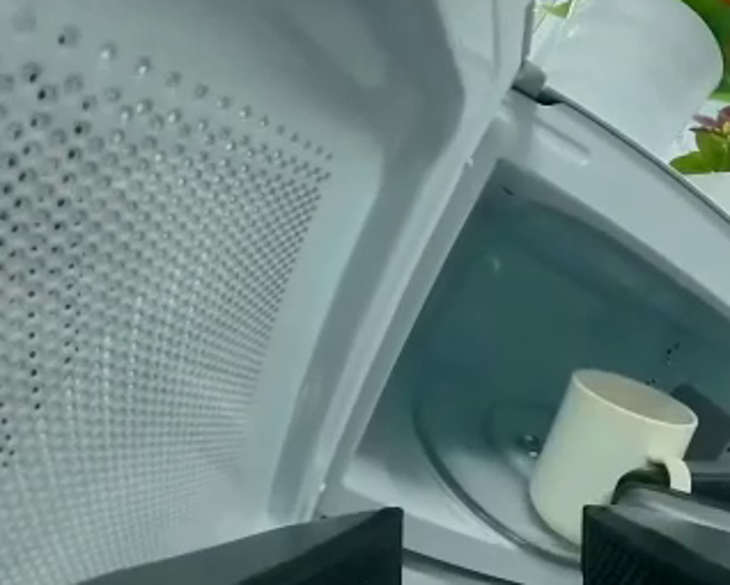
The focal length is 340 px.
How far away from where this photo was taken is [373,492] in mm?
170

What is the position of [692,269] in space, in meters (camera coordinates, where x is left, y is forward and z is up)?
(-0.137, 0.105, 0.015)

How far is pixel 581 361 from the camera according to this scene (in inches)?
13.59

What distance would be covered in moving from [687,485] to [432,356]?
11.72 inches

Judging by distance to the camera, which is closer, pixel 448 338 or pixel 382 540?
pixel 382 540

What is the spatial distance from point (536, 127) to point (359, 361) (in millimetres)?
111

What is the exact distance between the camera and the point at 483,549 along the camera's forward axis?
153 mm

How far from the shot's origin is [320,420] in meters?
0.112

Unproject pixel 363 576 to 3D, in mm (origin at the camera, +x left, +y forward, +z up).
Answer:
(5, 68, -65)

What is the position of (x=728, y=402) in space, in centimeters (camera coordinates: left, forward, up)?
(-30.6, 17.8, -9.1)

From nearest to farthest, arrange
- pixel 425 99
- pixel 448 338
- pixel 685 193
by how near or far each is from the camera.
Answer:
1. pixel 425 99
2. pixel 685 193
3. pixel 448 338

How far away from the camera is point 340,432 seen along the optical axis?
0.148 m

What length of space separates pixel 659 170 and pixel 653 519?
13.2 centimetres

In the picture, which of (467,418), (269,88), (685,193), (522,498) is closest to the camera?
(269,88)

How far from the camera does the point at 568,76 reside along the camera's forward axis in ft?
0.491

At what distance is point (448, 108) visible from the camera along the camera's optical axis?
0.077m

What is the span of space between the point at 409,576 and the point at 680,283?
0.224m

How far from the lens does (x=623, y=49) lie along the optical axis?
0.416 feet

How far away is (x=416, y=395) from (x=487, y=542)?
0.144 meters

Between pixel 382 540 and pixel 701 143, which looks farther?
pixel 701 143

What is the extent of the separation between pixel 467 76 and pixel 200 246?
62mm

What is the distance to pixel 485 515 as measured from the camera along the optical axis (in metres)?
0.163

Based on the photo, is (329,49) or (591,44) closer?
(329,49)
